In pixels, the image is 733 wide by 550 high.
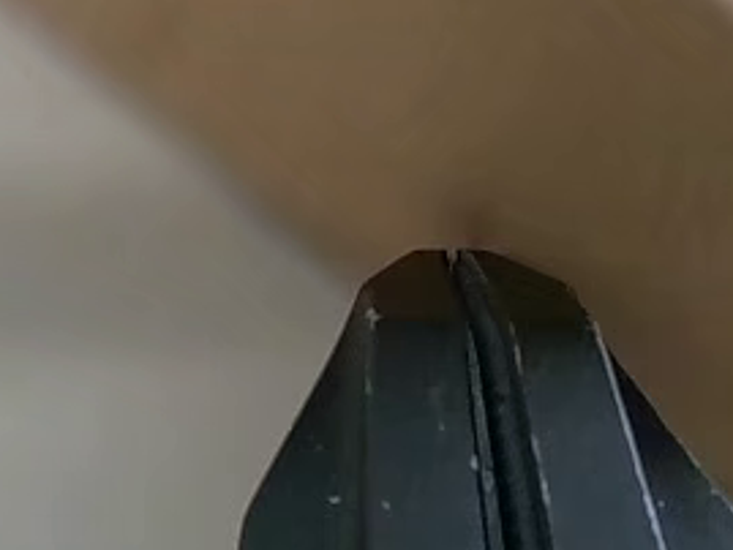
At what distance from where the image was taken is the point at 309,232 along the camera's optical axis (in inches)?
4.26

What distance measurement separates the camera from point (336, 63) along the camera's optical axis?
0.297 feet

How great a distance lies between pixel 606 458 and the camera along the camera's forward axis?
6.4 cm

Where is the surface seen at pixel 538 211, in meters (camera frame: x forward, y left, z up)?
(0.085, -0.013, 0.005)

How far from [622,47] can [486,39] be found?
0.40 inches

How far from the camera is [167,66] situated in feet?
0.360

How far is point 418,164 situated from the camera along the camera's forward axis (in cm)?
9.1

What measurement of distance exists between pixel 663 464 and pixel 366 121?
0.135ft

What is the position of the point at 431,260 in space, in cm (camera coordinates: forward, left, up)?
(8.6, -0.5, 0.1)

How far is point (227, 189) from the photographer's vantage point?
0.108 meters

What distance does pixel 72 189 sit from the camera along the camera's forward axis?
0.348 feet

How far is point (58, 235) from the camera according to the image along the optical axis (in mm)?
104

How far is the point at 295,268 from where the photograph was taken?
0.106 meters

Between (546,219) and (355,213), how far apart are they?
0.96 inches

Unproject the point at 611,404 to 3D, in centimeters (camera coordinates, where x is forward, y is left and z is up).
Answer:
(6.8, -1.5, -0.8)
